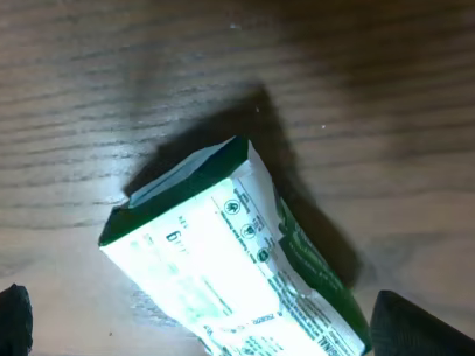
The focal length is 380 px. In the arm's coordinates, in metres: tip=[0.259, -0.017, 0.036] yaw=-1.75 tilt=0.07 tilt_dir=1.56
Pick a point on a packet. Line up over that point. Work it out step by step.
Packet: pixel (205, 239)
Where the gripper would land: (204, 274)
Error right in the image ≈ 0.001 m
Error up in the image ≈ 0.012 m
Image right, in the arm's axes = (cos(yaw), sin(yaw)) = (cos(-1.75), sin(-1.75)) = (-0.178, -0.984)
Image up, in the arm's axes = (-sin(yaw), cos(yaw)) = (0.984, -0.178)
Move = error right · image right + error up · image up = 0.001 · (-0.178, -0.984) + 0.012 · (0.984, -0.178) = (0.012, -0.003) m
Goal = tip + move = (0.259, -0.017) + (0.012, -0.003) = (0.271, -0.020) m
Length of the move = √(0.012² + (-0.003)²) = 0.012 m
Already lined up (within 0.02 m)? 0.012 < 0.02, so yes
